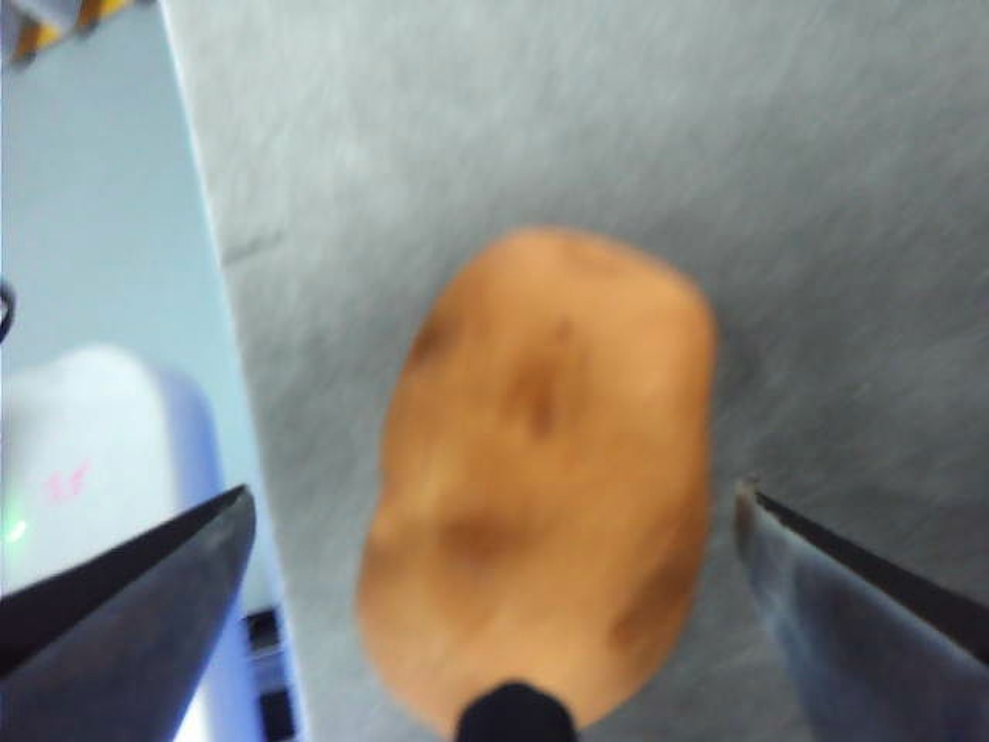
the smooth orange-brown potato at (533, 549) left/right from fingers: right 0.004 metres
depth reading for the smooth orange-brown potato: 0.102 metres
